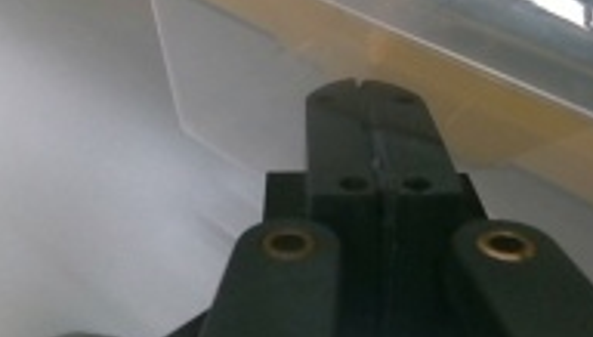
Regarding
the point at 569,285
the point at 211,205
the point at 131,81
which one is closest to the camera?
the point at 569,285

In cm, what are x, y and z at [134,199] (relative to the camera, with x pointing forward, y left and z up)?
(18.8, 4.5, -0.8)

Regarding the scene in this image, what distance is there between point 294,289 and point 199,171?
0.428ft

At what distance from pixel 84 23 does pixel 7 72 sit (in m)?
0.036

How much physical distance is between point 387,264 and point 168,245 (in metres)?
0.105

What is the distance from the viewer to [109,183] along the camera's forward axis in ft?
0.632

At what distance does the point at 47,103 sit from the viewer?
21.9 cm

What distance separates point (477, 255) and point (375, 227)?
0.050 feet

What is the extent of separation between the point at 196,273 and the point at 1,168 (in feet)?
0.239

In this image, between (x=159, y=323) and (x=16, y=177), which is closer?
(x=159, y=323)

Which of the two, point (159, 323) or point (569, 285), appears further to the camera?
point (159, 323)

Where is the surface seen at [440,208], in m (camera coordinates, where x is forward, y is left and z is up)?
(0.078, -0.017, -0.004)

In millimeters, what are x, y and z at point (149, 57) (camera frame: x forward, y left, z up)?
(236, 52, 40)

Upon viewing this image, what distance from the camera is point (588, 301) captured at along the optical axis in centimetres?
6.3

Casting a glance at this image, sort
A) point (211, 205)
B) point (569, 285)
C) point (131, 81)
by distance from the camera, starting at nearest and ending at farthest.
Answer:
point (569, 285), point (211, 205), point (131, 81)

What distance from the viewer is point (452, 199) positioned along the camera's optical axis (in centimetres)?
7.8

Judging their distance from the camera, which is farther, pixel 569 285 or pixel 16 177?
pixel 16 177

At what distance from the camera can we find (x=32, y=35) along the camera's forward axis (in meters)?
0.249

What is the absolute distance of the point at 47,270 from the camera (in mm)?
172

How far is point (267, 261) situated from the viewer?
72 mm

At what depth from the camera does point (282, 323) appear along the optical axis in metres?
0.063

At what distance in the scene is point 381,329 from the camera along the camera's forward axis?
0.082 meters
